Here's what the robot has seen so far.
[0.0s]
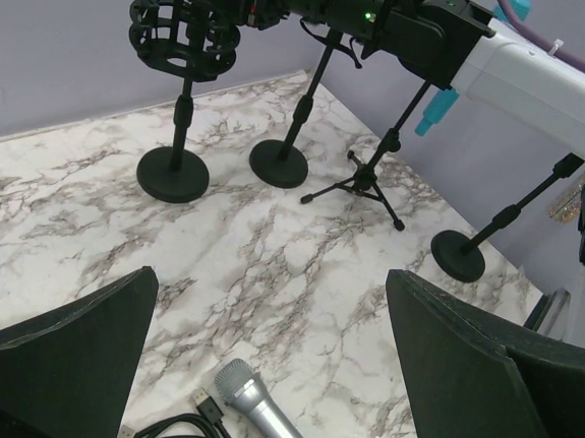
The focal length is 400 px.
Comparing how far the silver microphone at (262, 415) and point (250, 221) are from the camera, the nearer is the silver microphone at (262, 415).
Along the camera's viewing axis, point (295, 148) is 29.7 inches out.
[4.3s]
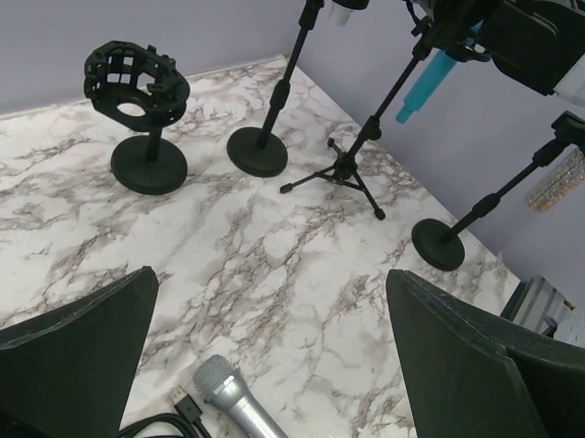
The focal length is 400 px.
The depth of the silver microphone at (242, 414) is 16.3 inches.
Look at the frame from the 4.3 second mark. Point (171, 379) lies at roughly 17.4 inches from the camera.
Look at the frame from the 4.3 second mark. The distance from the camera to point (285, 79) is 23.9 inches.
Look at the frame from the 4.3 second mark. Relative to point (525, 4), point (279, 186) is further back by 15.4 inches.
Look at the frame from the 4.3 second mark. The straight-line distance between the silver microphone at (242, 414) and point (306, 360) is 5.1 inches.
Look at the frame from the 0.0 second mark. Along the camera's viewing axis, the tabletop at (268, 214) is 25.7 inches out.
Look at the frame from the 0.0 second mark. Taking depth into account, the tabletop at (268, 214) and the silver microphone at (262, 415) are 12.5 inches apart.
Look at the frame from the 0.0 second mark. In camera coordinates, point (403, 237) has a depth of 28.9 inches.
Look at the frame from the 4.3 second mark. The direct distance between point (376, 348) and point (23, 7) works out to 25.3 inches.
